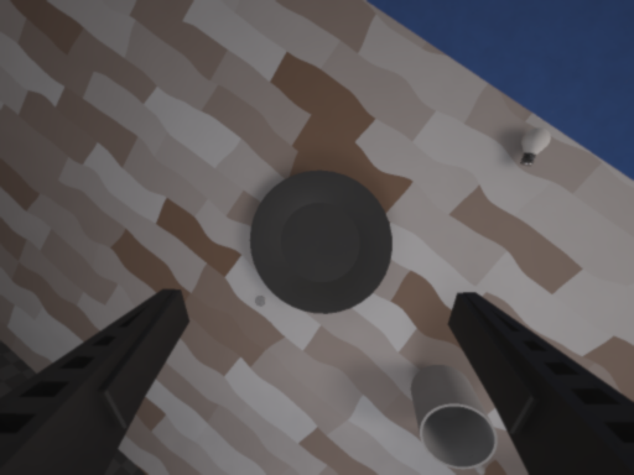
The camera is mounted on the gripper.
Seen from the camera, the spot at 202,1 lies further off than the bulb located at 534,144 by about 0.082m.
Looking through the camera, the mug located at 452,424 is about 0.398m away.
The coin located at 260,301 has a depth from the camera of 0.451m.
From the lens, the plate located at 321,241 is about 0.415m away.
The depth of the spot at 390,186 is 0.389m.
